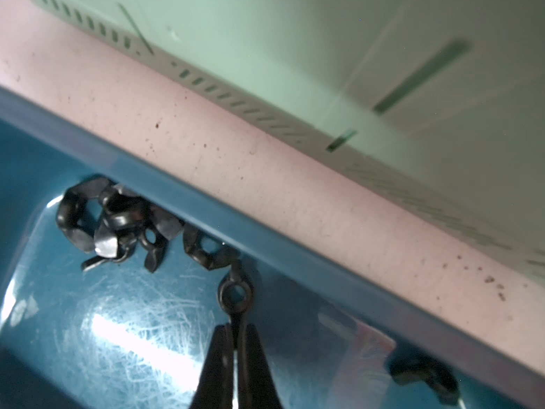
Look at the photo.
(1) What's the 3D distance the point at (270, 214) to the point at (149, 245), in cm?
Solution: I'd say 5.7 cm.
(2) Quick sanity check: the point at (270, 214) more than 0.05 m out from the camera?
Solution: yes
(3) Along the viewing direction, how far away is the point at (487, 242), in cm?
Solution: About 10.3 cm.
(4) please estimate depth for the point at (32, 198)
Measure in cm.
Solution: 9.9 cm, roughly.
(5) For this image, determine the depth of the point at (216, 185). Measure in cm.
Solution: 10.8 cm, roughly.
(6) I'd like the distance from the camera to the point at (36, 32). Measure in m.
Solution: I'd say 0.104 m.
